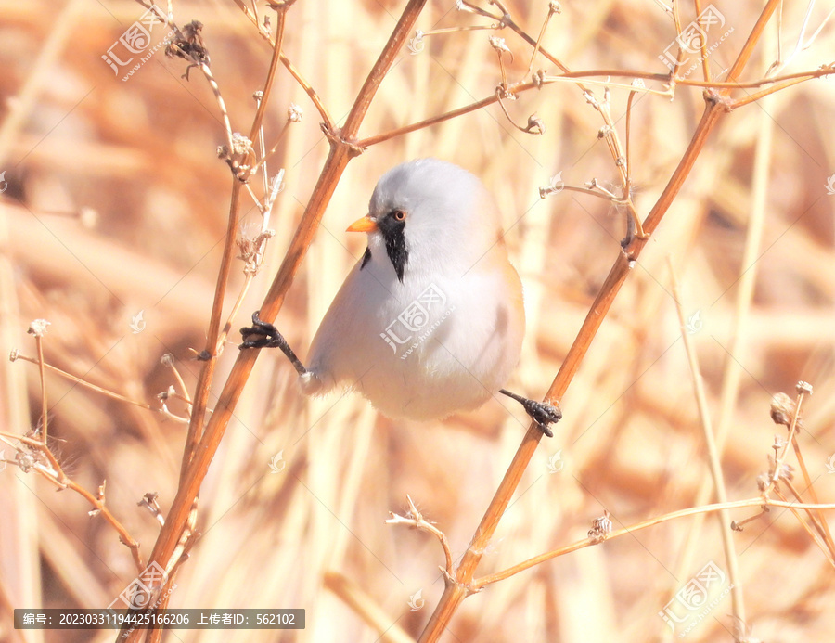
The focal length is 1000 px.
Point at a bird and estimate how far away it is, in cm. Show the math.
Location: (420, 302)
Edge pixels: (384, 414), (465, 172)
Span in pixels = sqrt((465 - 384)**2 + (414 - 172)**2) = 255 px
True span ~ 6.8 cm
Distance = focal length * true span / span in pixels = 1000 * 6.8 / 255 = 26.7 cm
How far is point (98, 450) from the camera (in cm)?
37.9
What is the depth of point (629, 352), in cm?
37.3
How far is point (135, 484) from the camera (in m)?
0.384
